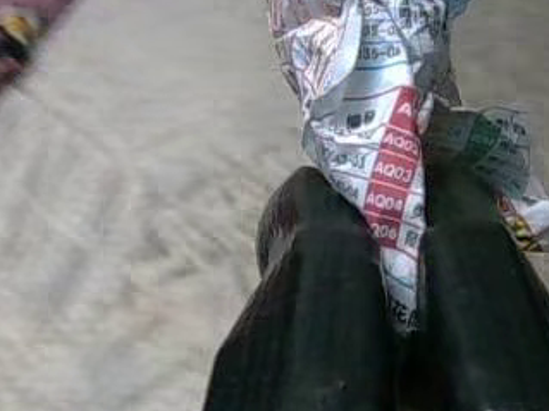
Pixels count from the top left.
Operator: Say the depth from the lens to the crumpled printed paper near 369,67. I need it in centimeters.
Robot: 8.7 centimeters.
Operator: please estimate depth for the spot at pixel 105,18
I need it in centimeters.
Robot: 106.2 centimeters.
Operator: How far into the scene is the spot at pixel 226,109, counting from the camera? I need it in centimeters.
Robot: 85.8 centimeters.
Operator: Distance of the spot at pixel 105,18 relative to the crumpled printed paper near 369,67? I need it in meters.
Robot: 1.046 meters.
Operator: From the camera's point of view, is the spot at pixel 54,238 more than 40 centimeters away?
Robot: Yes.
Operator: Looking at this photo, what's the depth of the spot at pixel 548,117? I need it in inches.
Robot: 33.2 inches.
